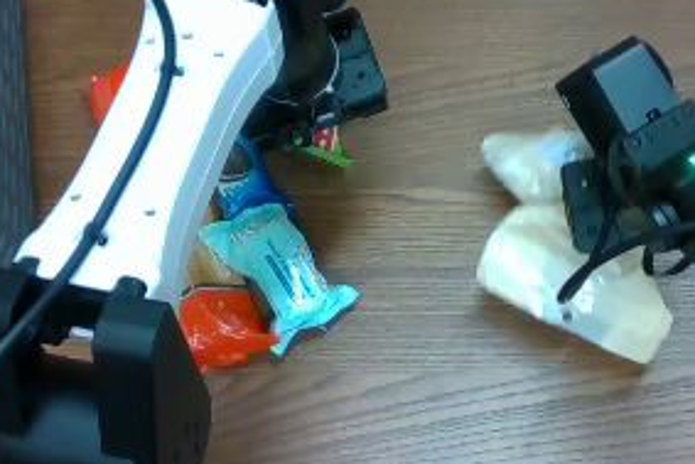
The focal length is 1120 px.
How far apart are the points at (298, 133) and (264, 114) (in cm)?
2.7
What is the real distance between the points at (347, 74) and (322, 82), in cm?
3.6
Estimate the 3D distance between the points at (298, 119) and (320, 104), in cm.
1.8
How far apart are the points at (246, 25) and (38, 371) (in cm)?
18.9
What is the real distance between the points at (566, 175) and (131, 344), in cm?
38.6
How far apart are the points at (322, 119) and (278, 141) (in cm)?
4.1
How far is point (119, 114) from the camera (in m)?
0.52
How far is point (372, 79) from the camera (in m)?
0.74
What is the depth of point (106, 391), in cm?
46.2
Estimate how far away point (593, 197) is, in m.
0.77
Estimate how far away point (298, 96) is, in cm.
71.4
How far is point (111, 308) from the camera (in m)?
0.46
